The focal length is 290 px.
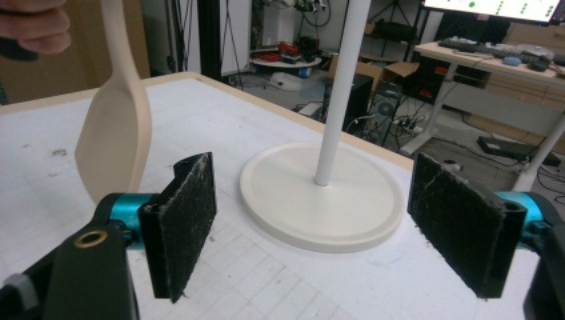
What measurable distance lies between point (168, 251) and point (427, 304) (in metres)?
0.263

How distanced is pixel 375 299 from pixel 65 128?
50.0 centimetres

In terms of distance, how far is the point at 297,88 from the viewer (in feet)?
8.973

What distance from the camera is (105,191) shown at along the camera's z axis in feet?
0.649

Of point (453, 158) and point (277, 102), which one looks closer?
point (453, 158)

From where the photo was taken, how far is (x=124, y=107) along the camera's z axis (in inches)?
7.31

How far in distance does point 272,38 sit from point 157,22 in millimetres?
1301

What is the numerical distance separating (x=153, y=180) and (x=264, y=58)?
2770 millimetres

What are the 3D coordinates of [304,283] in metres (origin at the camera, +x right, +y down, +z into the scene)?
(0.020, 0.112, 0.260)

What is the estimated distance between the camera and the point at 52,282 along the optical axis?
0.160 feet

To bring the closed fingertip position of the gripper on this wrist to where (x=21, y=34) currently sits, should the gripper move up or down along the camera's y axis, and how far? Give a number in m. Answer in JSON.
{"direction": "up", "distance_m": 0.101}

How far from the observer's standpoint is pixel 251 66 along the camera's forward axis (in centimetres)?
298.1

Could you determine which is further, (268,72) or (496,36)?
(268,72)

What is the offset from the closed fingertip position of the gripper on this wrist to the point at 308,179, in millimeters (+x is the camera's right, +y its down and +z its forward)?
(25, 19, 264)

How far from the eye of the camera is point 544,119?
5.023 ft

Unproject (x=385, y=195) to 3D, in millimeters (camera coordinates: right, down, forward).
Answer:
(129, 45, 361)

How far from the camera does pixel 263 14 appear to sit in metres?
2.974

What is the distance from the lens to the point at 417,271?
0.927 ft

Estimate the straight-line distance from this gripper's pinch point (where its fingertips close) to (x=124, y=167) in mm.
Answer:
133

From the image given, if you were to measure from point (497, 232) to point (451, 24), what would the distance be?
3.115 meters

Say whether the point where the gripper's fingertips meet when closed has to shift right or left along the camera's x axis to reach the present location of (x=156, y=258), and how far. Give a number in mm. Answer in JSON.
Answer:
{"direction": "left", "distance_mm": 38}

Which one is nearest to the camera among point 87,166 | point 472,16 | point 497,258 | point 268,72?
point 497,258

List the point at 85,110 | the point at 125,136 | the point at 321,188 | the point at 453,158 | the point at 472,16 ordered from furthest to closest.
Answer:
the point at 453,158 → the point at 472,16 → the point at 85,110 → the point at 321,188 → the point at 125,136

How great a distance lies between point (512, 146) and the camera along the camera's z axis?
76.36 inches

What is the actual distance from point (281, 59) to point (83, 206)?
9.335ft

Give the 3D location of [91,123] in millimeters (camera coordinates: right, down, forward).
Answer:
(-138, -26, 208)

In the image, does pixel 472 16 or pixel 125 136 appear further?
pixel 472 16
